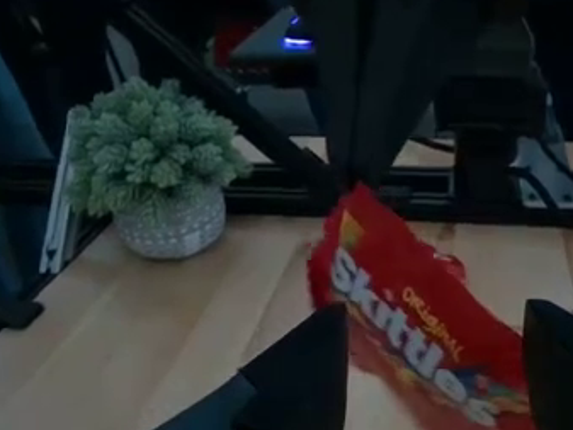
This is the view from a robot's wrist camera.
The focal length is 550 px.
Q: Could you estimate how far point x=497, y=233 is from the camera?
A: 466 mm.
Q: Report the depth value at point x=143, y=157.
A: 429 mm.
Q: Give the depth of point x=84, y=364 relative to the camera.
A: 404 mm.
Q: Measure point x=526, y=97 to point x=84, y=364, straight line.
A: 378 mm.
Q: distance from camera to point x=526, y=97?
A: 410 mm.
Q: Compute the depth of point x=497, y=96 in camera coordinates.
A: 417 mm.
Q: Next, the distance between point x=497, y=233 and point x=223, y=274.
A: 238 mm.
